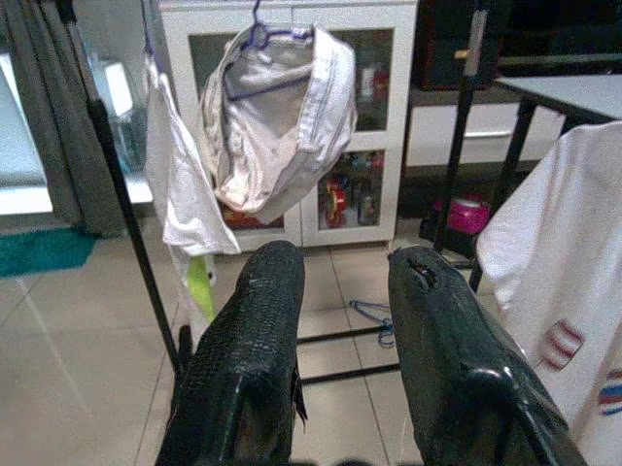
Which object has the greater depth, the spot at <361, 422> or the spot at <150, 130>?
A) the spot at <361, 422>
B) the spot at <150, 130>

A) the spot at <361, 422>

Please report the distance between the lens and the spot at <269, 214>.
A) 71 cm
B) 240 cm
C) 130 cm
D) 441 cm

A) 71 cm

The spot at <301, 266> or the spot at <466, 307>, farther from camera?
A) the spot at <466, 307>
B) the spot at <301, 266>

B) the spot at <301, 266>

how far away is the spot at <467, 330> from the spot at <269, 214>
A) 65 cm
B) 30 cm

A) 65 cm

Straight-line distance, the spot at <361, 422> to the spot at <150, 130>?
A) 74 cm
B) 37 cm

A) 74 cm

